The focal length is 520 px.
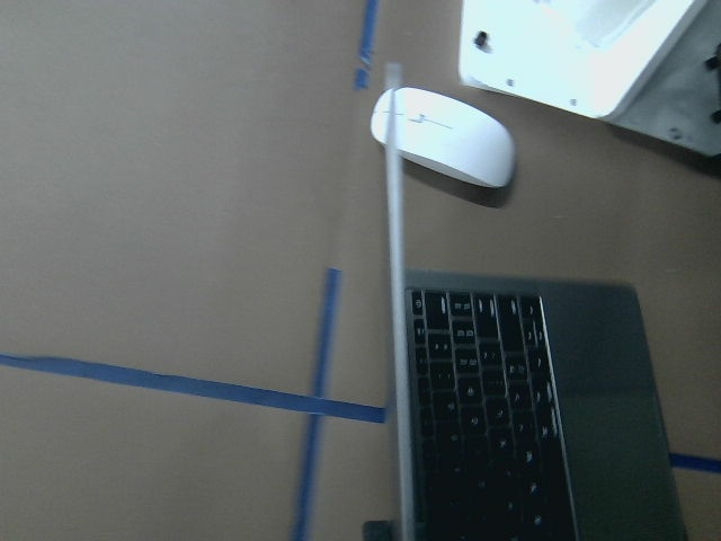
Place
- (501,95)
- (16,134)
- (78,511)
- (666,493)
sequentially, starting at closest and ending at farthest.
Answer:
(78,511), (16,134), (666,493), (501,95)

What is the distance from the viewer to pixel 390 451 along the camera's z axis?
331 mm

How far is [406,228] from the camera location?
37.9 cm

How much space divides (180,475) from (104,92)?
252mm

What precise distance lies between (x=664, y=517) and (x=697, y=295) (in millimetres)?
178

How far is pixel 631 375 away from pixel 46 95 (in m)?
0.446

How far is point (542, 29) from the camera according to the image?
44.9 cm

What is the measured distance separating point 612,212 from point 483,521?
0.869 feet

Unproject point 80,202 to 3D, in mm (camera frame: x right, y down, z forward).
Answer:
(-176, -45, 328)

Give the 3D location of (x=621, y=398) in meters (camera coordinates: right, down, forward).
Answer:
(0.184, 0.088, 0.370)

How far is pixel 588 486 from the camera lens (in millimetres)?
342

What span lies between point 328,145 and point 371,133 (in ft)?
0.117

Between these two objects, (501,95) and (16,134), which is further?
(501,95)

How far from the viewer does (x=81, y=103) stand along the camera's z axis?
1.134 ft

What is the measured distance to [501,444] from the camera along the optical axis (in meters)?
0.329

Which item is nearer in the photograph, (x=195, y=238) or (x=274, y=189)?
(x=195, y=238)

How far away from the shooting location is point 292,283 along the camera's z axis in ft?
1.139

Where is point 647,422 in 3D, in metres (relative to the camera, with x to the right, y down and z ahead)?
(0.203, 0.105, 0.371)

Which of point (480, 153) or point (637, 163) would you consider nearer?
point (480, 153)

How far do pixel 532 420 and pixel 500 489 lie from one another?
0.049m

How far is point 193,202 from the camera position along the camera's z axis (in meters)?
0.346

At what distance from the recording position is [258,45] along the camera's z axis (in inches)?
15.39

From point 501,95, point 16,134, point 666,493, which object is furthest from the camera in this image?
point 501,95
